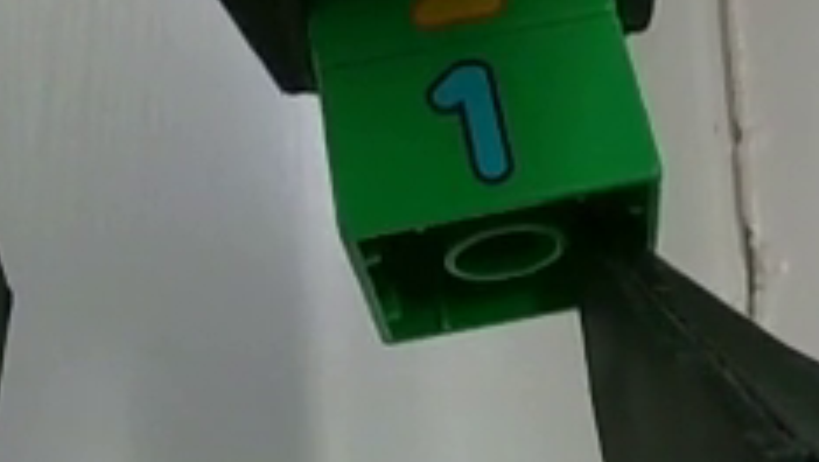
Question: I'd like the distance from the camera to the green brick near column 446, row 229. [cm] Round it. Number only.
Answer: 14

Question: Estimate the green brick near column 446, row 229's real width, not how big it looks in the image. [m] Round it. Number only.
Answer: 0.03

